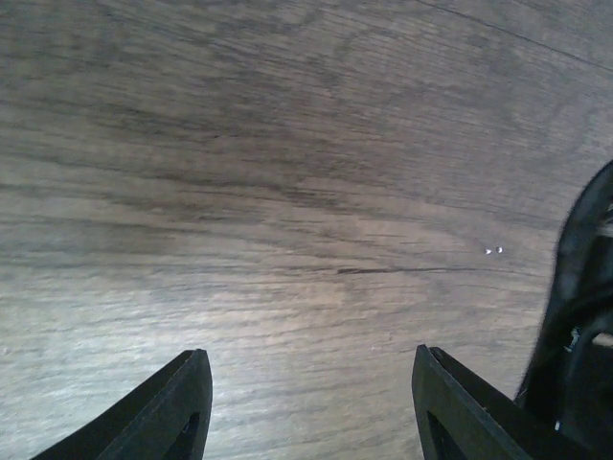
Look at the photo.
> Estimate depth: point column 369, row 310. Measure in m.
0.166 m.
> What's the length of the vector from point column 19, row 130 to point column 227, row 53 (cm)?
6.8 cm.
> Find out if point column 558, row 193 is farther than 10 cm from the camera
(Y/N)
Y.
